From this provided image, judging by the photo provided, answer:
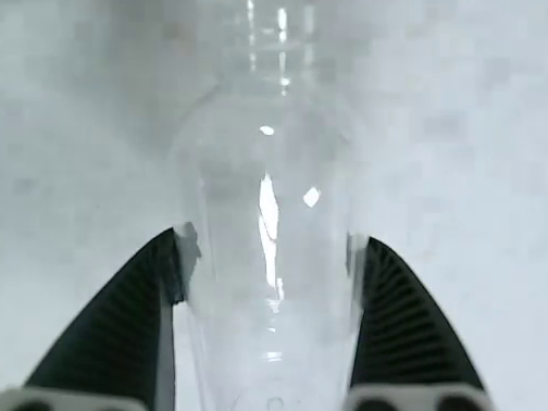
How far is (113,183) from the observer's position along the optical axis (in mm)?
178

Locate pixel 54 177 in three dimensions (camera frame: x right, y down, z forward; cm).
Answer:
(-7.8, -1.0, 17.6)

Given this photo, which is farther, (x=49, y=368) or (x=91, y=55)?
(x=91, y=55)

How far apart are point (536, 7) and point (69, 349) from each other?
0.154 m

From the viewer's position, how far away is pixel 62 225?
0.607 ft

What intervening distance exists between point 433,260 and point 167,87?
11.7 centimetres

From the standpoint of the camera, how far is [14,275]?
7.67 inches

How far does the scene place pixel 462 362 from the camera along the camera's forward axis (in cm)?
8.9

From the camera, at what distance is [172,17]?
15.3 cm

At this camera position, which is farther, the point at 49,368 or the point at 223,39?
the point at 223,39

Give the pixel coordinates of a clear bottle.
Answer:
[266, 141]

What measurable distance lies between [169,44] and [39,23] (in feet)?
0.132

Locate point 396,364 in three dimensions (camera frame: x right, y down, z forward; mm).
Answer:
(23, 29, 92)

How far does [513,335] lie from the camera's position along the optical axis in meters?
0.204

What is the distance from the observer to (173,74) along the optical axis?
0.161 metres

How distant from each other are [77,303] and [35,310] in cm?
1.8

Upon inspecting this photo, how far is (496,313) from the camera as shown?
0.199 metres

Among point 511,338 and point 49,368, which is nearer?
point 49,368
